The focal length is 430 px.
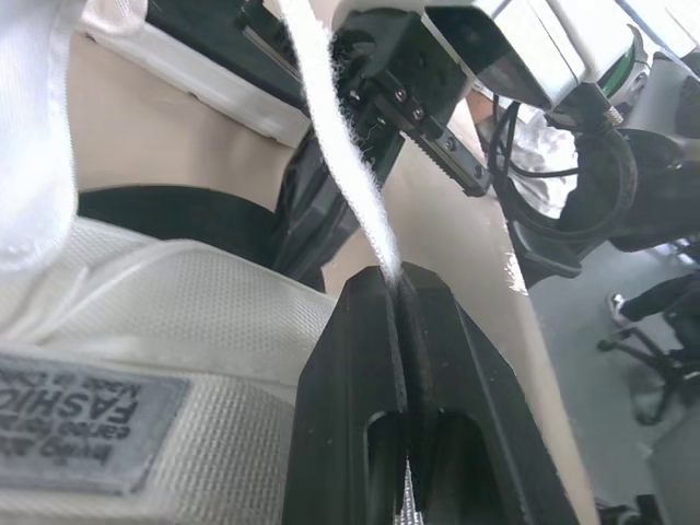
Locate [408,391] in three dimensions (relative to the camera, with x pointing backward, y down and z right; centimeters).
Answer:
(-6.4, 1.9, 0.8)

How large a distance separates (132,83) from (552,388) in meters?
0.302

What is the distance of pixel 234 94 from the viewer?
225mm

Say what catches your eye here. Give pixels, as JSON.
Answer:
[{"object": "thin white strap", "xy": [338, 141]}]

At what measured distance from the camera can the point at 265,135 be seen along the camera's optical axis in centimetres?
24.2

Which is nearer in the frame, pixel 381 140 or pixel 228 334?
pixel 228 334

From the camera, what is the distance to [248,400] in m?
0.078

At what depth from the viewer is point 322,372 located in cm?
6.2

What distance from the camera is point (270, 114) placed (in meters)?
0.232

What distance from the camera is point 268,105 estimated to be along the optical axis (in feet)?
0.750

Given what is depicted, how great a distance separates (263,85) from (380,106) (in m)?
0.094

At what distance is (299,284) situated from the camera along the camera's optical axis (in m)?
0.137

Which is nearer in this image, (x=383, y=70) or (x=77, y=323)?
(x=77, y=323)

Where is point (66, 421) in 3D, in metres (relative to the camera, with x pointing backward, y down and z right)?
(-0.065, 0.025, -0.044)

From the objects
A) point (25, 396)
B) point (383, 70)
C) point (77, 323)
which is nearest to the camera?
point (25, 396)

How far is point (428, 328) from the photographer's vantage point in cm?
6.7

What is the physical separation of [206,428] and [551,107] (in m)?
0.119

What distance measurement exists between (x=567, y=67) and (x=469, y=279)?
0.651ft
